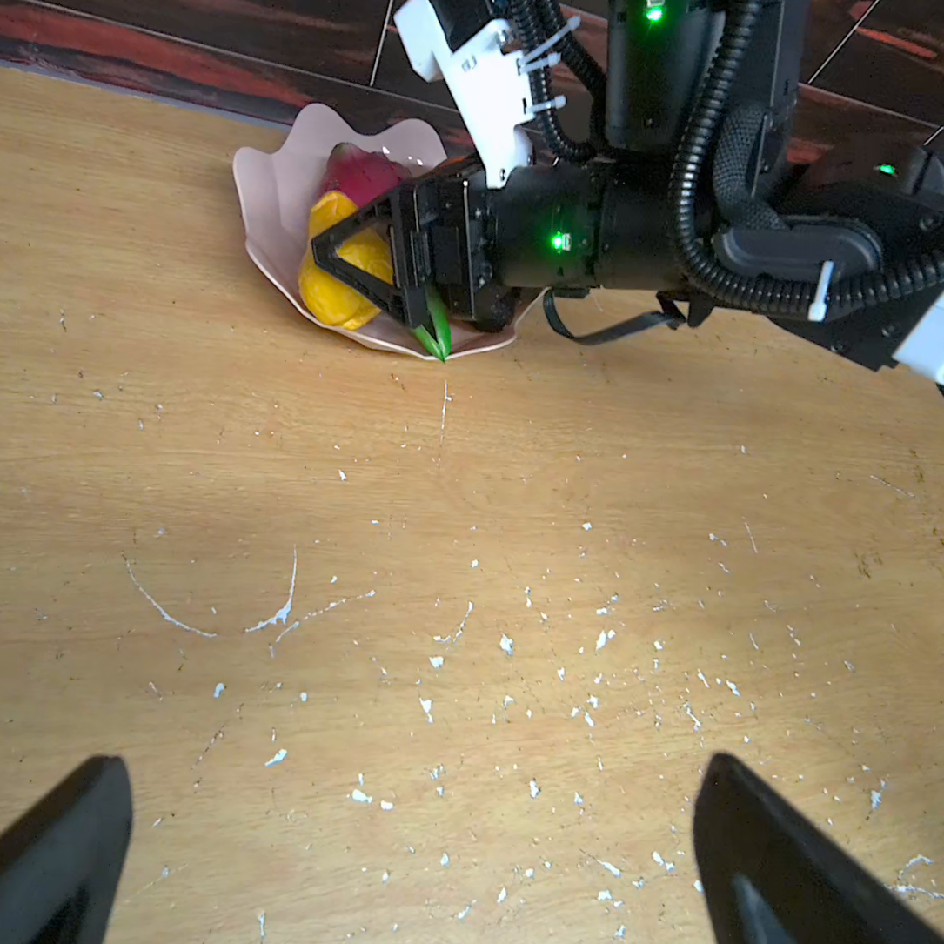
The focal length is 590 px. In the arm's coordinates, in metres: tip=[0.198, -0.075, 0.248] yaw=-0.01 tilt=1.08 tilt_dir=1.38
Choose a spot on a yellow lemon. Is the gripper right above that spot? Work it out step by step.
Yellow lemon: pixel (341, 308)
Going straight down, the gripper lands at: (242, 838)
Offset right in the picture ≈ 0.021 m
Offset up in the picture ≈ 0.284 m
Picture right, in the arm's axes = (cos(yaw), sin(yaw)) = (cos(-0.01), sin(-0.01)) = (1.000, -0.010)
Picture up, in the arm's axes = (-sin(yaw), cos(yaw)) = (0.010, 1.000)
Move = offset right × picture right + offset up × picture up = 0.021 × (1.000, -0.010) + 0.284 × (0.010, 1.000) = (0.024, 0.284) m
New position = tip + move = (0.198, -0.075) + (0.024, 0.284) = (0.222, 0.209) m
Distance to move = √(0.024² + 0.284²) = 0.285 m
Lined up (within 0.02 m)? 0.285 ≥ 0.02, so no
